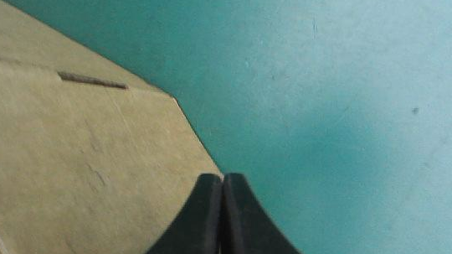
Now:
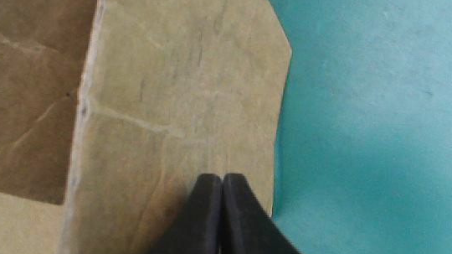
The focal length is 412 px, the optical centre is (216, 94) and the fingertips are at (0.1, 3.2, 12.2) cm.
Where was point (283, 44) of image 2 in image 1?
[165, 102]
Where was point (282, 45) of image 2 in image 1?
[163, 103]
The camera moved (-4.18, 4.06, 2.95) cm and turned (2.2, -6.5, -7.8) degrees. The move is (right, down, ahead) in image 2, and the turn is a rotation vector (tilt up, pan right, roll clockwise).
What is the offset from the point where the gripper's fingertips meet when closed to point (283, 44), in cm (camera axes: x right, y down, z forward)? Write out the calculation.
Match in image 1: (165, 102)
Lens distortion: small
Corrected for the turn = (165, 102) rotated by (-2.2, 6.5, 7.8) degrees = (210, 114)
Shift in x = 210 − 283 = -73 px
Pixels from centre = 210 − 216 = -6 px
Depth = (focal length × move right − pixels from centre × move ahead) ÷ shift = (412 × (-4.18) − (-6) × 2.95) ÷ (-73) = (-1722.16 − (-17.7)) ÷ (-73) = -1704.46 ÷ (-73) = 23.3 cm
Right of the camera = (x − centre x) × depth ÷ focal length = (283 − 216) × 23.3 ÷ 412 = 3.8 cm
Down from the camera = (y − centre y) × depth ÷ focal length = (44 − 94) × 23.3 ÷ 412 = -2.8 cm
Offset = (right, down, depth) − fingertips = (3.8, -2.8, 23.3) − (0.1, 3.2, 12.2) = (3.7, -6.0, 11.1) cm
Would closing now pinch that exact spot? no
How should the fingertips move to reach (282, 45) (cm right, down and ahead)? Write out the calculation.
Match in image 1: (163, 103)
Lens distortion: small
Corrected for the turn = (163, 103) rotated by (-2.2, 6.5, 7.8) degrees = (208, 115)
Shift in x = 208 − 282 = -74 px
Pixels from centre = 208 − 216 = -8 px
Depth = (focal length × move right − pixels from centre × move ahead) ÷ shift = (412 × (-4.18) − (-8) × 2.95) ÷ (-74) = (-1722.16 − (-23.6)) ÷ (-74) = -1698.56 ÷ (-74) = 23.0 cm
Right of the camera = (x − centre x) × depth ÷ focal length = (282 − 216) × 23.0 ÷ 412 = 3.7 cm
Down from the camera = (y − centre y) × depth ÷ focal length = (45 − 94) × 23.0 ÷ 412 = -2.7 cm
Offset = (right, down, depth) − fingertips = (3.7, -2.7, 23.0) − (0.1, 3.2, 12.2) = (3.6, -5.9, 10.8) cm
Would closing now pinch that exact spot? no
